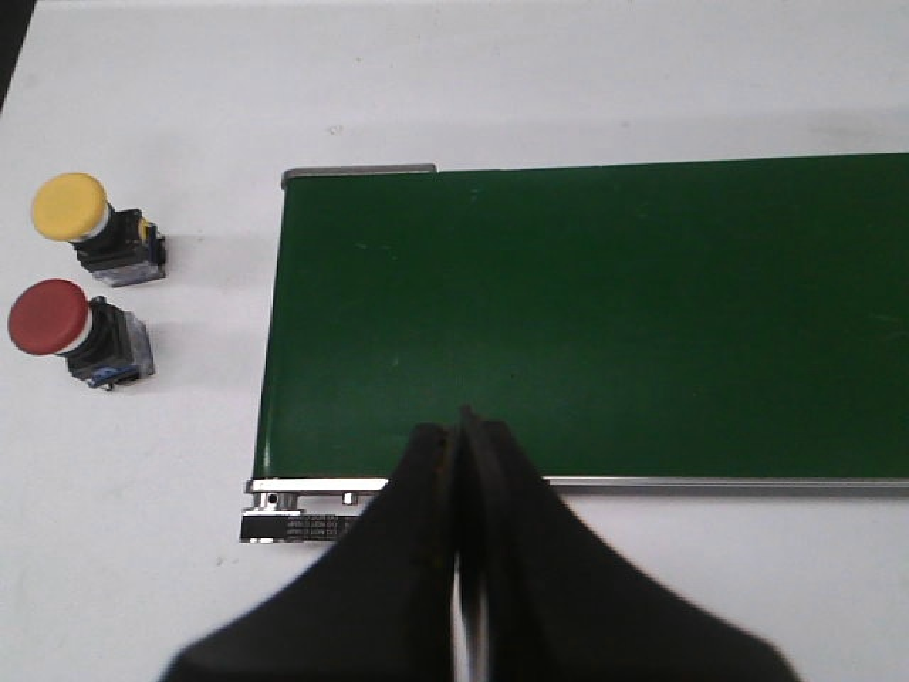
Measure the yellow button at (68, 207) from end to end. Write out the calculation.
Actual span ≈ 3.6 cm
Endpoints: (33, 207), (105, 207)
Span in pixels = 105 - 33 = 72 px
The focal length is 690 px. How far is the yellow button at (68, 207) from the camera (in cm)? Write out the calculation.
Distance = focal length · actual span / span in pixels = 690 · 3.6 / 72 = 34.5 cm
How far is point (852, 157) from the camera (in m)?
0.327
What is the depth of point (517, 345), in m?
0.313
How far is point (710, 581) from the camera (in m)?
0.337
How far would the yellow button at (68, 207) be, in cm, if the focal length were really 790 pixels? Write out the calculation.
Distance = focal length · actual span / span in pixels = 790 · 3.6 / 72 = 39.5 cm
